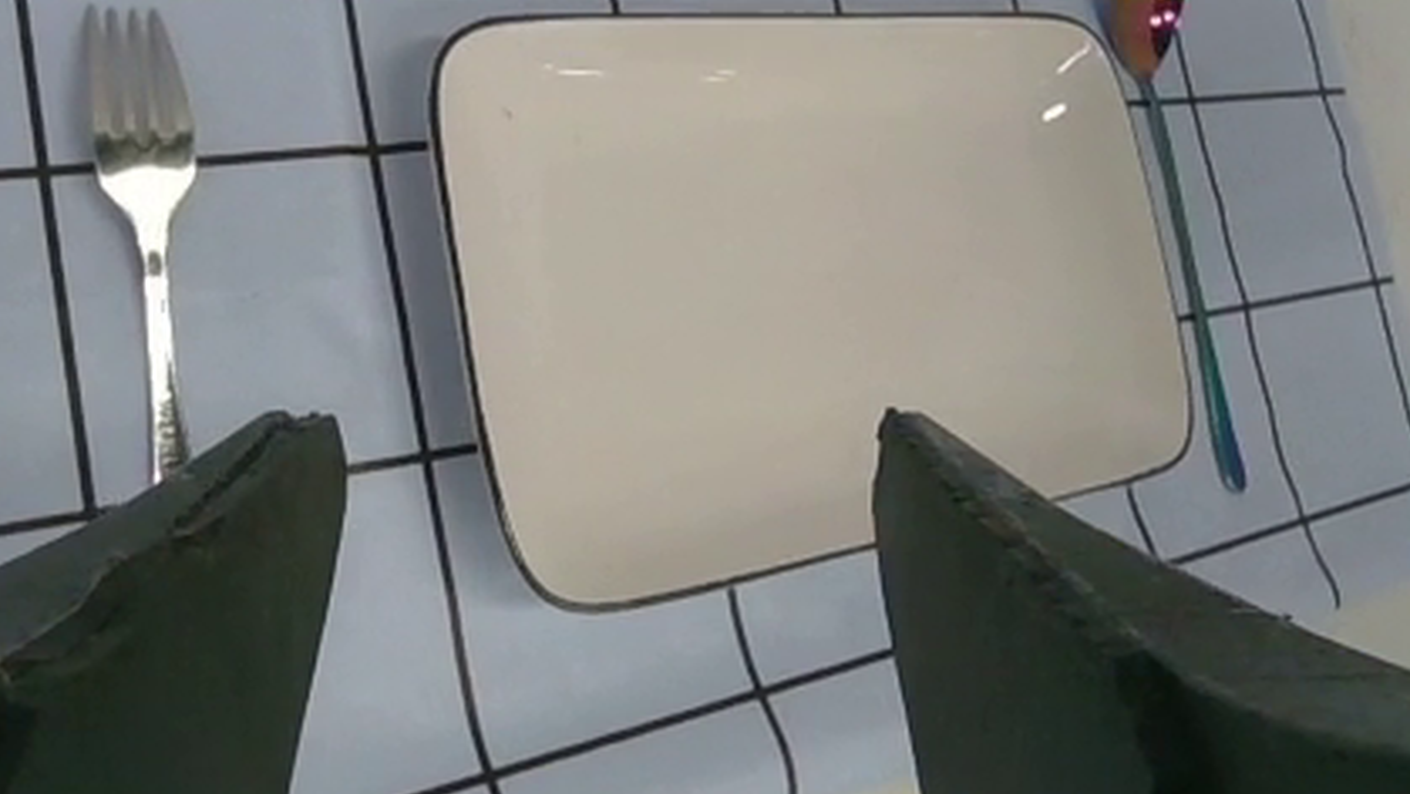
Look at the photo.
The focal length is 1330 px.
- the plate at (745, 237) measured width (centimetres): 15
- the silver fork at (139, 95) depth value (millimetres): 323
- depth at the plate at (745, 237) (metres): 0.39
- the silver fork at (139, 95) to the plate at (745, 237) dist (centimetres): 17
